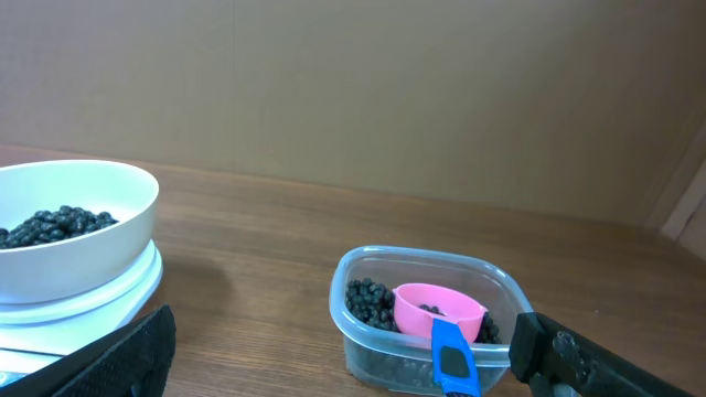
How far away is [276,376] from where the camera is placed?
0.287 m

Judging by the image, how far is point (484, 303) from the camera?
1.098 feet

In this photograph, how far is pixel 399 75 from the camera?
555mm

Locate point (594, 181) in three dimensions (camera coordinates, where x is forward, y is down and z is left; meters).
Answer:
(0.611, -0.028, -0.422)

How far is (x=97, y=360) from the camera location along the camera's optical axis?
0.067 meters

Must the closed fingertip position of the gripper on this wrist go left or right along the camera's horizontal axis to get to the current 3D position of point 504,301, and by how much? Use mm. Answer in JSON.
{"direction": "right", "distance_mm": 138}

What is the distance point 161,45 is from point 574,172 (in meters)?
0.708

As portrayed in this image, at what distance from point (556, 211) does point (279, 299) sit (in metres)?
0.526

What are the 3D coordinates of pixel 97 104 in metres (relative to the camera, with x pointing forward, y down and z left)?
(0.603, -0.159, 0.428)

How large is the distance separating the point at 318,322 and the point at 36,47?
634 millimetres

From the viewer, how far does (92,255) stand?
0.265 metres

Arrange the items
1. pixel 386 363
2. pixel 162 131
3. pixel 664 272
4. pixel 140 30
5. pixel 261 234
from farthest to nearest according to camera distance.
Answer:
pixel 162 131
pixel 140 30
pixel 664 272
pixel 261 234
pixel 386 363

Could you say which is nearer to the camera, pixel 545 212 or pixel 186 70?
pixel 186 70

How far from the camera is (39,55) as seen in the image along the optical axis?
573 millimetres

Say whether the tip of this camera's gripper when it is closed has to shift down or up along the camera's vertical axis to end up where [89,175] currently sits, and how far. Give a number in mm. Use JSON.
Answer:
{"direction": "up", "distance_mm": 57}

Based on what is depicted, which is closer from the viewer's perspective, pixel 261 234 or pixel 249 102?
pixel 261 234

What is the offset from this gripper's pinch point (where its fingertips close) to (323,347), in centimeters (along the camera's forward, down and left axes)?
(22.3, 9.9, 2.3)

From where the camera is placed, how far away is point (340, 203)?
1.900 ft

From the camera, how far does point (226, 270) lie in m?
0.396

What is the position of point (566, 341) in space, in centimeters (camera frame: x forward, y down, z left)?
(7.7, 3.1, -4.7)

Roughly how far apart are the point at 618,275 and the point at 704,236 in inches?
8.94

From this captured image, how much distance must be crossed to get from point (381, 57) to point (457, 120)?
0.520 feet

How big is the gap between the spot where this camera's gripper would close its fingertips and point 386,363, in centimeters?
19.0

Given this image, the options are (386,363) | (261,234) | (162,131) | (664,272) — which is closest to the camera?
(386,363)

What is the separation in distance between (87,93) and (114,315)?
0.476 m

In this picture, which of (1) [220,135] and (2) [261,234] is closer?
(2) [261,234]

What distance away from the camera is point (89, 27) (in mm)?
551
